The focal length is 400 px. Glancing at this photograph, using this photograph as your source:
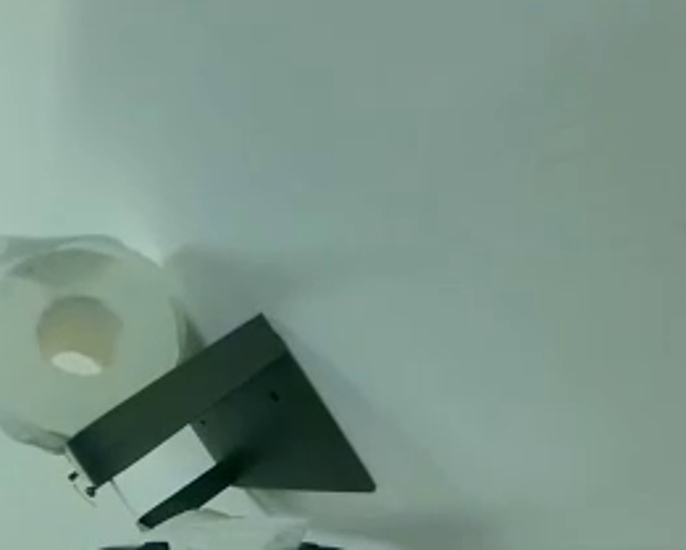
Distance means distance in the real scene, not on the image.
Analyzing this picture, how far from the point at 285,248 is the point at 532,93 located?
0.093 m

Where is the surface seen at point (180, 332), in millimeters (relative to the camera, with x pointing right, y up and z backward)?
(-82, -28, -189)

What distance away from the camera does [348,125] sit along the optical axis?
4.43 inches

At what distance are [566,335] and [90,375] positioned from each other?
17.7 centimetres

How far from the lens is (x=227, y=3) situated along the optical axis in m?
0.117

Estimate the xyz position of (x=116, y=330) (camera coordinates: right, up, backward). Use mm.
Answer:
(-105, -23, -165)

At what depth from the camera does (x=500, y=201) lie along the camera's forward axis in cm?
9.7

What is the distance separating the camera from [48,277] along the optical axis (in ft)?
0.493

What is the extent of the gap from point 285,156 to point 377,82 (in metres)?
0.040

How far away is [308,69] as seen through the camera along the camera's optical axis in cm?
11.2

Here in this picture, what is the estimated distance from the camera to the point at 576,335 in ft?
0.315

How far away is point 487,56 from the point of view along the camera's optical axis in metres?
0.086

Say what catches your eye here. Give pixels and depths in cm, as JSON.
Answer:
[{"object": "holder", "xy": [237, 414], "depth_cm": 21.9}]

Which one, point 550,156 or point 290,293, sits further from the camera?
point 290,293

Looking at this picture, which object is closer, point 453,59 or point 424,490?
point 453,59

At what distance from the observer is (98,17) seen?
0.508 ft

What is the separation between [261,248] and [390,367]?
2.61 inches

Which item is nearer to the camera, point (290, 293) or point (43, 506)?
point (290, 293)
